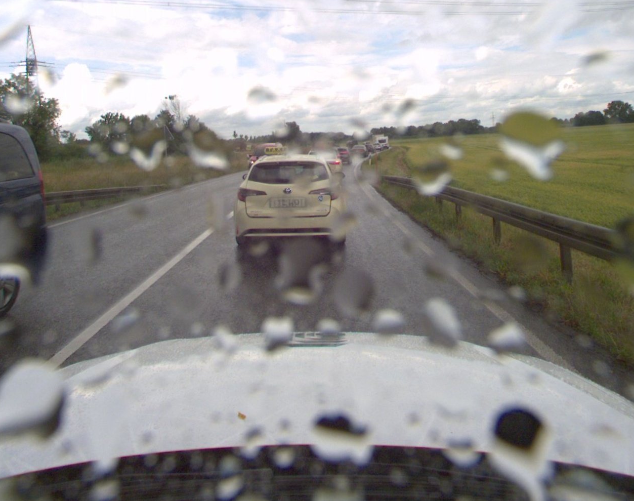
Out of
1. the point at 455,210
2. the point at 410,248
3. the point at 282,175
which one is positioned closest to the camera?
the point at 410,248

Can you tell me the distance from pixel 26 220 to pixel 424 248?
5326 millimetres

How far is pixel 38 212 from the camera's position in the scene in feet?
17.1

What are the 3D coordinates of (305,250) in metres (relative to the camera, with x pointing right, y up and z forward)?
(-0.17, 0.03, 7.10)

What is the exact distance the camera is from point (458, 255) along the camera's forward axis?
7261mm

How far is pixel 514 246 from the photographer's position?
7303 mm

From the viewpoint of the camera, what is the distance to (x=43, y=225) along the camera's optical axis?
531cm

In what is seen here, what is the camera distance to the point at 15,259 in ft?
16.2

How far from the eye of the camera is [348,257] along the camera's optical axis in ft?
23.0

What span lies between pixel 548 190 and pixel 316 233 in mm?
16683

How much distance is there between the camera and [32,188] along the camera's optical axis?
5.04m

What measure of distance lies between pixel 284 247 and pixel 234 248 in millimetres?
761

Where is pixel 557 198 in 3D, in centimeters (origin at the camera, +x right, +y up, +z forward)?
(839, 185, 1753)

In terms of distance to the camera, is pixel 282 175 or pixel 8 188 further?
pixel 282 175

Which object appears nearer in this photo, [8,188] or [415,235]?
[8,188]

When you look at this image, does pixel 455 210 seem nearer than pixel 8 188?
No

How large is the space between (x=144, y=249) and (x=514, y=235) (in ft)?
18.0

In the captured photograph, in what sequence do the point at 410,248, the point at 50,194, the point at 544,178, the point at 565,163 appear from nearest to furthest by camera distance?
the point at 50,194 < the point at 410,248 < the point at 544,178 < the point at 565,163

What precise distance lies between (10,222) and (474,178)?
24756mm

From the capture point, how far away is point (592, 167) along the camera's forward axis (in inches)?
1231

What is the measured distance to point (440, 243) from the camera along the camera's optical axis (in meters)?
8.28

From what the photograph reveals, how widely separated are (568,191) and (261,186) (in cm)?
1760

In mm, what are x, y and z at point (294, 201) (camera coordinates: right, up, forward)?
(-328, 694, 6961)
